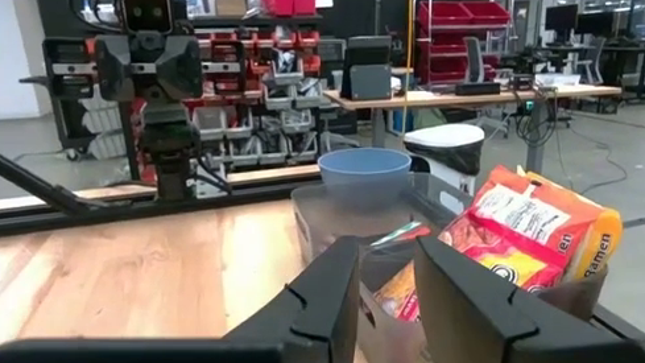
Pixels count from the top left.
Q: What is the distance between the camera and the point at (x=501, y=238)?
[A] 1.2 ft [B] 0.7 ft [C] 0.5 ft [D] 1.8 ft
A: A
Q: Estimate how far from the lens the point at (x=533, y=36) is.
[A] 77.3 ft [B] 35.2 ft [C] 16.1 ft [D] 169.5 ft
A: C
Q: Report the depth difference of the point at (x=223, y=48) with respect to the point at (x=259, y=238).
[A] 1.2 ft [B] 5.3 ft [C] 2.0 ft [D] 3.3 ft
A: B
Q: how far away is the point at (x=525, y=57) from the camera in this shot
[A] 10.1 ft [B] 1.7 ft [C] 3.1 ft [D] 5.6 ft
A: A
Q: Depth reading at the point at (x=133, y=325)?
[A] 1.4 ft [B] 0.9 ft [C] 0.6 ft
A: A
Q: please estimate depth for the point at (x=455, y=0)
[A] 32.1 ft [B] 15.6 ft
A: B
